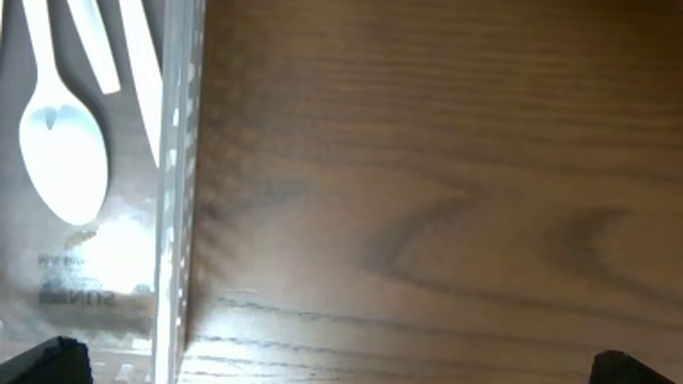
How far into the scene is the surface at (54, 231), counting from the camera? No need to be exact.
27 cm

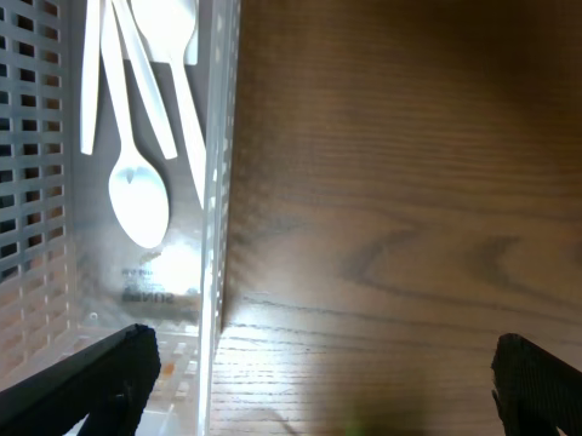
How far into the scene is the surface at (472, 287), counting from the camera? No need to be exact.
28 cm

